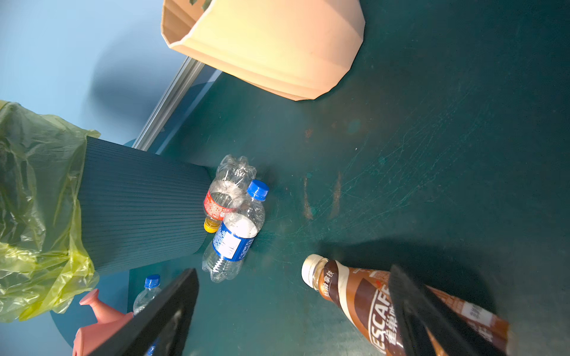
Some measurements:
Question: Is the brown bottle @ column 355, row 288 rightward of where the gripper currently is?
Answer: Yes.

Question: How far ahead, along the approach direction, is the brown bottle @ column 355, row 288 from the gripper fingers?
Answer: About 50 mm.

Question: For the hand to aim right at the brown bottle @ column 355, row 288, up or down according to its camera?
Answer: Down.

